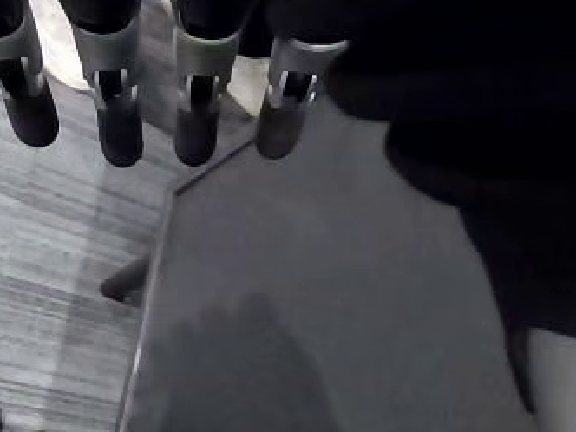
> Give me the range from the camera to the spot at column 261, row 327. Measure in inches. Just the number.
11
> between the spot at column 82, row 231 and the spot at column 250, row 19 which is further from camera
spot at column 82, row 231
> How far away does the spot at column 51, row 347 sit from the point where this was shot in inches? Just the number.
23
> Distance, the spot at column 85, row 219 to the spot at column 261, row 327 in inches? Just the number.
17
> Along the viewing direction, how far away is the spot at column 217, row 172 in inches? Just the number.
15
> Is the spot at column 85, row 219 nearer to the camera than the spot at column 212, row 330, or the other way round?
spot at column 212, row 330
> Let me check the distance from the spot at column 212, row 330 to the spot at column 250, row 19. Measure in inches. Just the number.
8
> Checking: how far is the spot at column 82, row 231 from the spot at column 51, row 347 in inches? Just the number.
6
